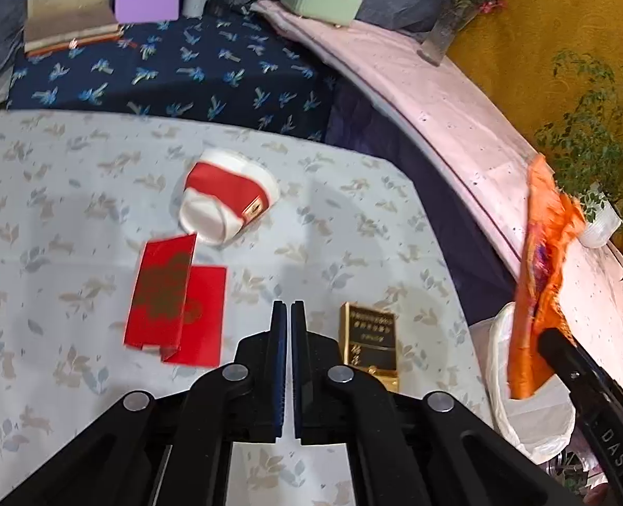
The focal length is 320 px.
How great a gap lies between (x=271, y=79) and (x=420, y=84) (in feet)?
1.252

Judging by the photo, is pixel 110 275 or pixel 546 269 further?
pixel 110 275

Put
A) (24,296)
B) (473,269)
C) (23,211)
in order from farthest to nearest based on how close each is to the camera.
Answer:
(473,269) → (23,211) → (24,296)

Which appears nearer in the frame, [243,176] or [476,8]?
[243,176]

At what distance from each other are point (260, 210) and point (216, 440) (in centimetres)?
25.3

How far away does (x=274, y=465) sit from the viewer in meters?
0.202

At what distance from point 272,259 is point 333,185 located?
14.3cm

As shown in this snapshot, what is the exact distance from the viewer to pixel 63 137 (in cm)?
27.4

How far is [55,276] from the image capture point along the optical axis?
20.4 centimetres

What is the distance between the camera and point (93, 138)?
0.289 meters

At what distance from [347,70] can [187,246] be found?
52.9cm

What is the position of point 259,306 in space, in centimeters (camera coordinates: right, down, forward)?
(-4.4, 4.6, 27.0)

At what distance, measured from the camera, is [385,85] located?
1.784ft

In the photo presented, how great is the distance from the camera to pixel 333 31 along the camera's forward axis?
68.4cm

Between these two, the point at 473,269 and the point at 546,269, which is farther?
the point at 473,269

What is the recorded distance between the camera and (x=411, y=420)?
0.233 feet

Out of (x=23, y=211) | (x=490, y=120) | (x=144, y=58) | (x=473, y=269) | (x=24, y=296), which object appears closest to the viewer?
(x=24, y=296)

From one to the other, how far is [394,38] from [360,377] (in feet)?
3.723

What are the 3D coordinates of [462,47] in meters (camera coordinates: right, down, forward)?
(0.589, -0.750, 0.927)

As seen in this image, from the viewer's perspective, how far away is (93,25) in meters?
0.399

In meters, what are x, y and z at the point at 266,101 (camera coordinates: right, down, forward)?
(-0.095, -0.324, 0.630)

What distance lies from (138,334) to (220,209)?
0.120 metres

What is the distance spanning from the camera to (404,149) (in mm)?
682
